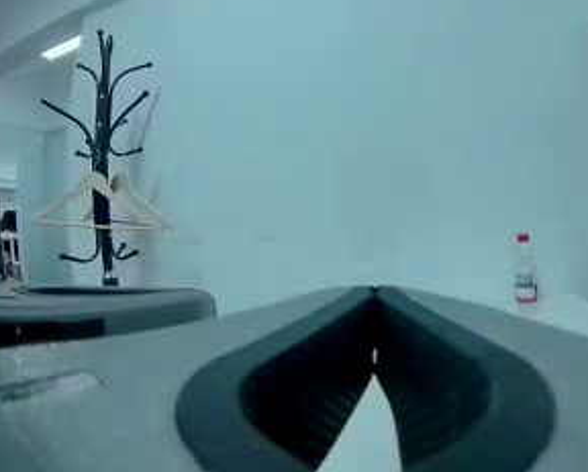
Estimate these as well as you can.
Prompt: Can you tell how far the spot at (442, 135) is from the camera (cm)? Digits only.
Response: 83.3

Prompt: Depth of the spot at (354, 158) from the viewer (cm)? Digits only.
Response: 93.7

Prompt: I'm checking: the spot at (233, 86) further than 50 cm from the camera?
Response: Yes.

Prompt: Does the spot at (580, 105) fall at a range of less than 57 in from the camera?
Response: Yes.

